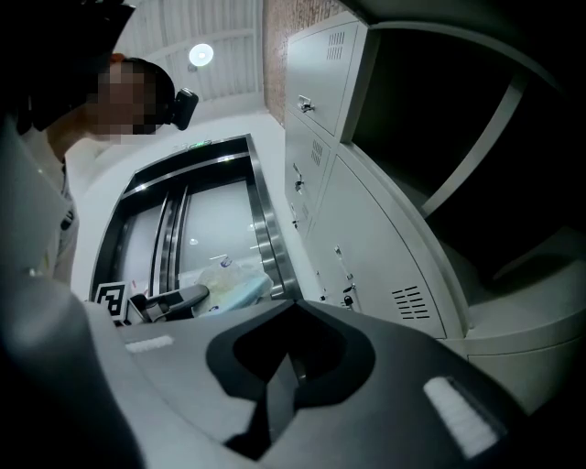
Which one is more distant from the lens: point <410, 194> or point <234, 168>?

Point <234, 168> is farther.

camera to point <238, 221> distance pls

I'd estimate 1.16 m.

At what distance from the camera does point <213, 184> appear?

About 1.38 m.

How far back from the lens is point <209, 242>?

Maybe 1.04 m.

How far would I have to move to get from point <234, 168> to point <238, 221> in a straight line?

Close to 0.66 m.

